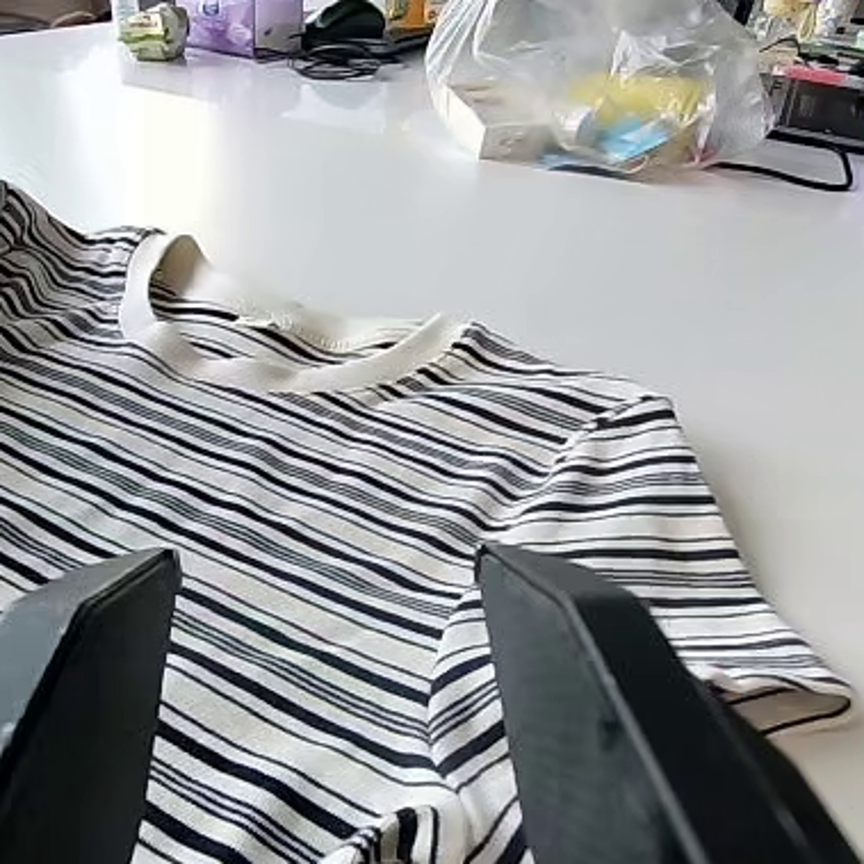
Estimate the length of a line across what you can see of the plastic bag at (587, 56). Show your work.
True size ~ 26.4 cm
Edges: (434, 36), (759, 79)
Apparent size = sqrt((759 - 434)**2 + (79 - 36)**2) = 328 px
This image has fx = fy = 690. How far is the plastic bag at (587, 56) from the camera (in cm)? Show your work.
Depth = focal length * true size / apparent size = 690 * 26.4 / 328 = 55.5 cm
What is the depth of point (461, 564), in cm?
20.4
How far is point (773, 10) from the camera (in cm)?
95.9
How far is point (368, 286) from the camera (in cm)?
35.8
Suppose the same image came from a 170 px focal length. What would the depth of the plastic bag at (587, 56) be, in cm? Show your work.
Depth = focal length * true size / apparent size = 170 * 26.4 / 328 = 13.7 cm
